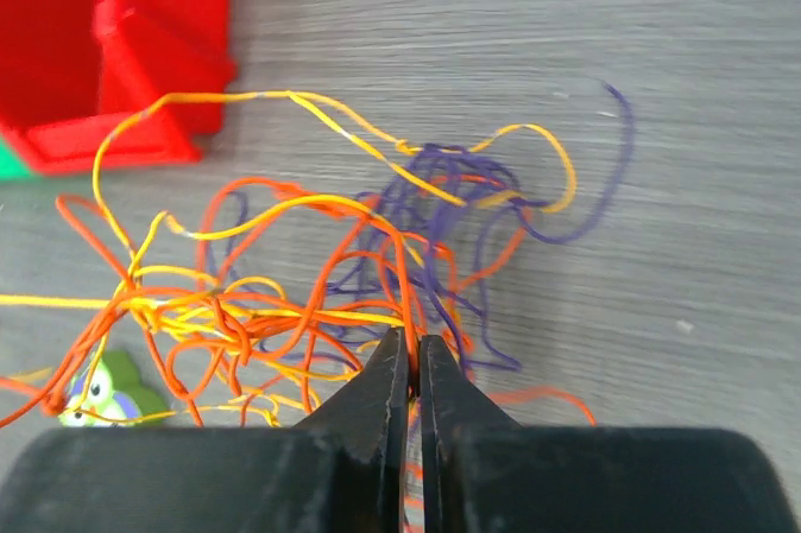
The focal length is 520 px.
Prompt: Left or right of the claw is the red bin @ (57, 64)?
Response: I'm going with left.

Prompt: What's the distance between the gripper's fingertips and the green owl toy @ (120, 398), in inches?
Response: It measures 8.3 in.

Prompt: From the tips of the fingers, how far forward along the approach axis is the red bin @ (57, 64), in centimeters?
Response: Approximately 20.6 cm.

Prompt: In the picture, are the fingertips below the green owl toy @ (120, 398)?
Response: No.

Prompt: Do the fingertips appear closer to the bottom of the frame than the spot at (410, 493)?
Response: No.

